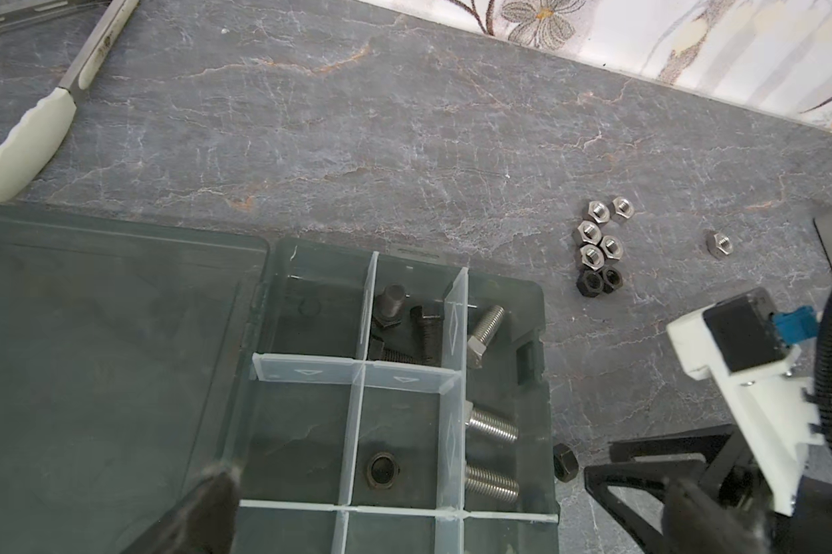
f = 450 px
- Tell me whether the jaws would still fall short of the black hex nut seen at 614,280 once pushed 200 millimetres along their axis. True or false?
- True.
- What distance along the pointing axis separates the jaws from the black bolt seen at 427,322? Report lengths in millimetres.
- 212 millimetres.
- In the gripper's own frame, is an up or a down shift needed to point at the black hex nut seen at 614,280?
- Down.
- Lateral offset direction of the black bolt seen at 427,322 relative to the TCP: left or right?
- Left.
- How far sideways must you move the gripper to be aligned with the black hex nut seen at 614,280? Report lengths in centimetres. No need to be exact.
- Right by 16 centimetres.
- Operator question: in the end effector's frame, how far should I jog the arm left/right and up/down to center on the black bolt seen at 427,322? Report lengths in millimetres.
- Left by 12 millimetres, down by 111 millimetres.
